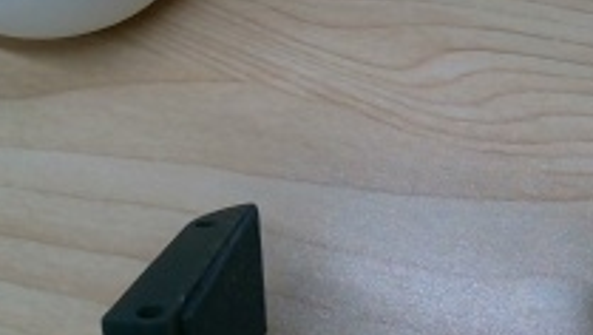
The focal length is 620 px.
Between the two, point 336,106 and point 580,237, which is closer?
point 580,237

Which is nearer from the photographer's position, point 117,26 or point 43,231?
point 43,231

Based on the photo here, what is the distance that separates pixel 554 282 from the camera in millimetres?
103

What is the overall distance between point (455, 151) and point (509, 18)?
0.040 m

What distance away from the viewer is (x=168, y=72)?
142 millimetres

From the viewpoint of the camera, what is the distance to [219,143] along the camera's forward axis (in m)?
0.130

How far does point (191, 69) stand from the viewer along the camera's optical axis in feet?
0.467

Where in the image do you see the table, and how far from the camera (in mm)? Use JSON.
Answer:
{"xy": [591, 58], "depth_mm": 131}

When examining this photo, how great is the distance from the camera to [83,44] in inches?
5.92

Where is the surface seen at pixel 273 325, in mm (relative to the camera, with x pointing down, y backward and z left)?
(27, -106, 4)

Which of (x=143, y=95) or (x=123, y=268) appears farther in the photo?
(x=143, y=95)

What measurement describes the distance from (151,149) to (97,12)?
0.030m

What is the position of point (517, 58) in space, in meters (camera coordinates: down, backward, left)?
(-0.024, -0.133, -0.049)

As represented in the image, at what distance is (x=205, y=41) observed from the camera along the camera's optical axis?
0.481 feet

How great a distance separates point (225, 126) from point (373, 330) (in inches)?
2.11

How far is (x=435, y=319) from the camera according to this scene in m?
0.102

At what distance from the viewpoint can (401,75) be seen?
0.441 feet

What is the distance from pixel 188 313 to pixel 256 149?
6.5 cm
